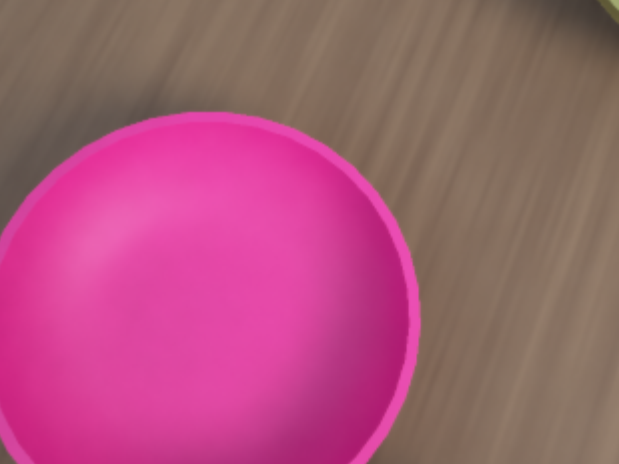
Looking through the camera, the bowl at <197, 325> is about 279 millimetres away.
From the lens, point <297, 185> is about 280 millimetres away.
Point <273, 69> sits 305 millimetres from the camera.
Seen from the camera, point <301, 5> lies at a depth of 311 millimetres.
The depth of point <79, 423> is 266 millimetres.
Measured in 3D, the distance from the bowl at <197, 325> to point <301, 5> is 110 millimetres.
Point <501, 209> has a depth from the camera of 293 millimetres.
